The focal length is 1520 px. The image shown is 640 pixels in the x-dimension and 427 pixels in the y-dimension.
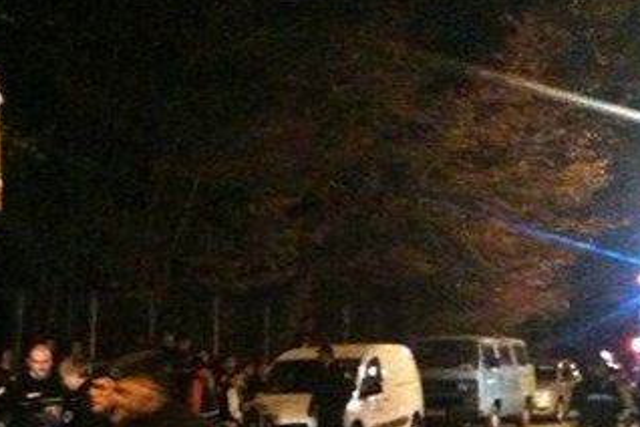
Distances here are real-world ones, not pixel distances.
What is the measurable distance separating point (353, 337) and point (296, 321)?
11.6ft

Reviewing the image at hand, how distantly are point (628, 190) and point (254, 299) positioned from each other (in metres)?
14.1

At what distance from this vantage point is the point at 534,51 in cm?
2796

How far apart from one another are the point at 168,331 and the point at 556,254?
12.4m

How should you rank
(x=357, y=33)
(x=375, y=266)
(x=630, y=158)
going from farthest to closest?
(x=630, y=158) > (x=375, y=266) > (x=357, y=33)

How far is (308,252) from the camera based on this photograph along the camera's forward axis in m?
26.2

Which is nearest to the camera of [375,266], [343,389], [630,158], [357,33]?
[343,389]

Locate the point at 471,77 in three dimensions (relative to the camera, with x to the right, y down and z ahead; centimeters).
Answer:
(268, -240, 2736)

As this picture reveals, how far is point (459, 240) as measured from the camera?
28052 millimetres

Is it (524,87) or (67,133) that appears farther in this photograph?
(524,87)

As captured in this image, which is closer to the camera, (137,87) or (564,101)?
(137,87)

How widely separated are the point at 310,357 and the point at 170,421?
1496cm

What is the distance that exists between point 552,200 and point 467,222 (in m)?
2.12

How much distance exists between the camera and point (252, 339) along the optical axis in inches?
1053

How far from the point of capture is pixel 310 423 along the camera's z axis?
63.1 ft

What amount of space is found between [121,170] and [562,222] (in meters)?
12.1

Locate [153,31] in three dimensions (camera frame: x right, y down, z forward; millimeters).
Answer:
(-2145, -2352, 19721)

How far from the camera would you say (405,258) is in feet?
89.6

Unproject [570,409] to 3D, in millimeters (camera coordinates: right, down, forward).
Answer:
(2497, 1960, 15326)

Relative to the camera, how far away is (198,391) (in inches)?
645

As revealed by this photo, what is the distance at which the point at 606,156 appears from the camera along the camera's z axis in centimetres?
3082

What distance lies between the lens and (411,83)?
2404cm

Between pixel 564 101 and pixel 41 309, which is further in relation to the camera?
pixel 564 101
